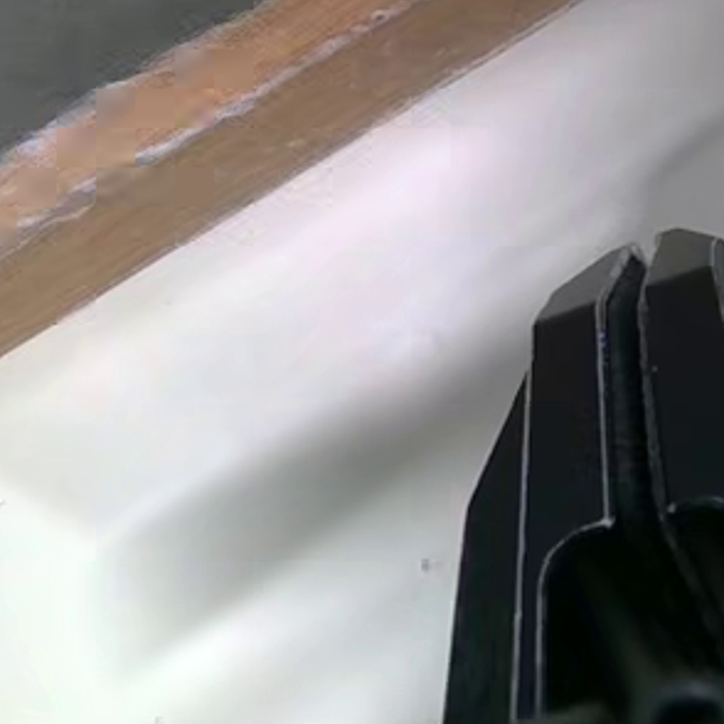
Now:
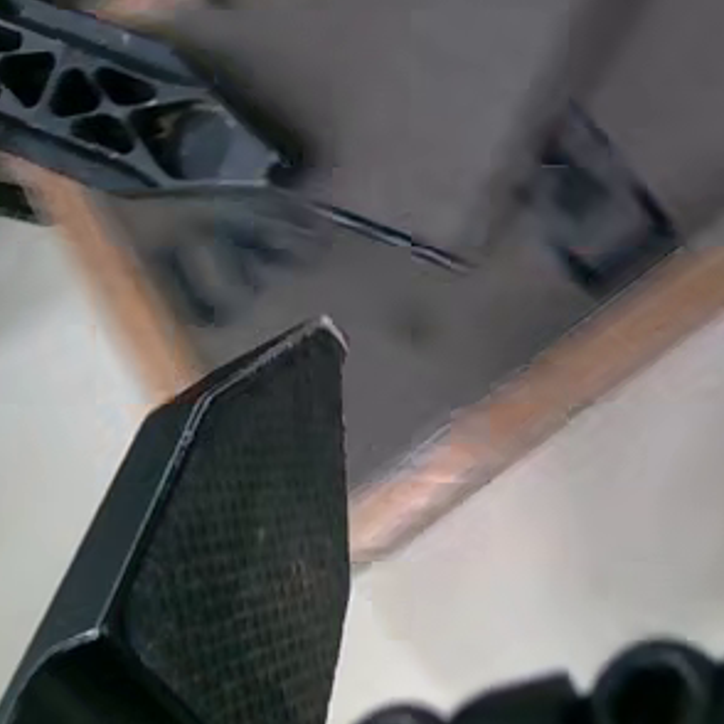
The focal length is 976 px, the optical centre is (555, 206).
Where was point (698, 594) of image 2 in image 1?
out of view
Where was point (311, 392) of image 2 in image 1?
on the gripper
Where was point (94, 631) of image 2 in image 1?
on the gripper
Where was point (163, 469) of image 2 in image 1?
on the gripper
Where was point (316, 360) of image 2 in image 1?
on the gripper
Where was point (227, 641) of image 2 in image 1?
on the gripper
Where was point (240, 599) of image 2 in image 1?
on the gripper
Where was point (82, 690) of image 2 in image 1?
on the gripper
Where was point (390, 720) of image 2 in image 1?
on the gripper
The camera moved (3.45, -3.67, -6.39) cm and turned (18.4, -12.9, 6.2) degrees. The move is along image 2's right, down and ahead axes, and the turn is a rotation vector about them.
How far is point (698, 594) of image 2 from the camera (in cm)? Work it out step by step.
In image 1: out of view, so can't triangulate
Depth by eye ~ 15.8 cm
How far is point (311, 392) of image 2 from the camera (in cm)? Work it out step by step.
In image 1: it moves with the camera, so can't triangulate
Depth by eye ~ 9.5 cm
